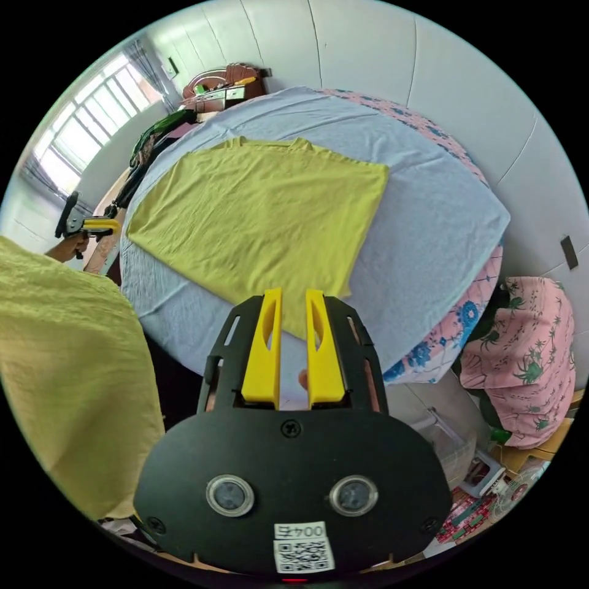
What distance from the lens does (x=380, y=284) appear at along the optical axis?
277 mm

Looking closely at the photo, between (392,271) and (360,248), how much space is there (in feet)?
0.237

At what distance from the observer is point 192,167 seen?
0.416 m

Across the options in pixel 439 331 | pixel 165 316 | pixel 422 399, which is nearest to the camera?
pixel 439 331

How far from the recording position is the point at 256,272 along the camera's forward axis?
0.299 m

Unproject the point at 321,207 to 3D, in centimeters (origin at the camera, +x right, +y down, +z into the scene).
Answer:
(5.0, -18.1, 30.9)

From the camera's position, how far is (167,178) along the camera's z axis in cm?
41.9

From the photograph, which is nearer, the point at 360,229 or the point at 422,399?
the point at 360,229

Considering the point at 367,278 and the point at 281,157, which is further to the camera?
the point at 281,157

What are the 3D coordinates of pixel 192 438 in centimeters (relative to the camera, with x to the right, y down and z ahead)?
(-3.4, 4.5, 3.9)

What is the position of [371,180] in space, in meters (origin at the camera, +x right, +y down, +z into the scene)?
(0.166, -0.262, 0.306)

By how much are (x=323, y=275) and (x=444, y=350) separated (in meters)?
0.276

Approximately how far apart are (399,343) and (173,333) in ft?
1.445

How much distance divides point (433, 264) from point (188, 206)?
1.970ft

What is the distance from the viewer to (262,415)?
0.049 m

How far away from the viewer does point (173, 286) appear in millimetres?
328

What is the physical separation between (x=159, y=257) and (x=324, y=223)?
41.0cm

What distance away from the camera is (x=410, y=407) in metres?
1.055

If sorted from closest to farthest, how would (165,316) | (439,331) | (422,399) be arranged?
(439,331)
(165,316)
(422,399)

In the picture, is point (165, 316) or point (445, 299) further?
point (165, 316)

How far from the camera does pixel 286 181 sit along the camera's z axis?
1.107 feet

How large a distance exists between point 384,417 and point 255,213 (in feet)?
1.234

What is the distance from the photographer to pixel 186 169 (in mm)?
419
